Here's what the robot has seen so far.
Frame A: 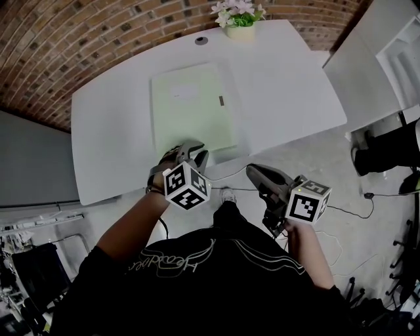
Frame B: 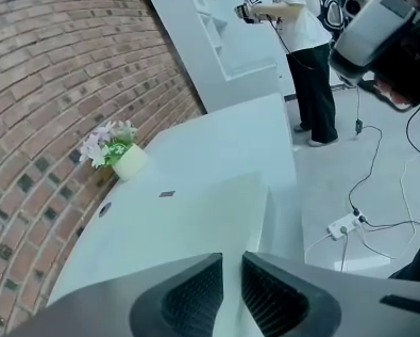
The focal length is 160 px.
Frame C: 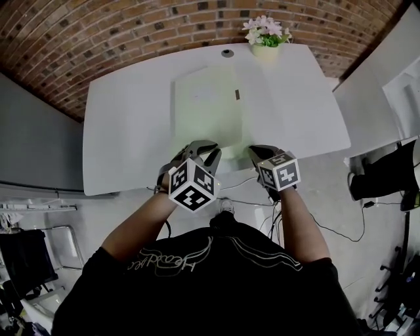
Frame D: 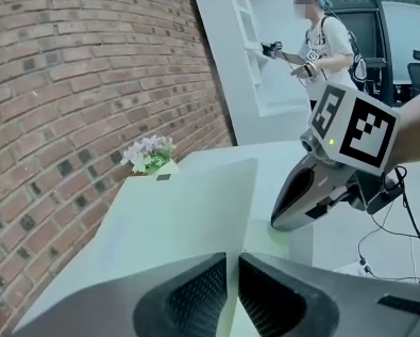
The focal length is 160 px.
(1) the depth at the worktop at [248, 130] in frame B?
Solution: 41.8 cm
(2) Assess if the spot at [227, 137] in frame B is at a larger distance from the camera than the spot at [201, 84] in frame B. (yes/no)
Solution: no
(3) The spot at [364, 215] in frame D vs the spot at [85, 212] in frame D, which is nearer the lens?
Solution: the spot at [85, 212] in frame D
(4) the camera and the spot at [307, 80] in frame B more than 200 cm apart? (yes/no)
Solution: no
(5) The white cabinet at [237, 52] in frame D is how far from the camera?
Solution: 98.7 cm
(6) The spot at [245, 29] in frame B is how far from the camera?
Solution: 140.9 cm
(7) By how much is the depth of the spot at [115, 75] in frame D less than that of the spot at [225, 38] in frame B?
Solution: 95.5 cm
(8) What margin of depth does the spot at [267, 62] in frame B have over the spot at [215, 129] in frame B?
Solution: 54.1 cm
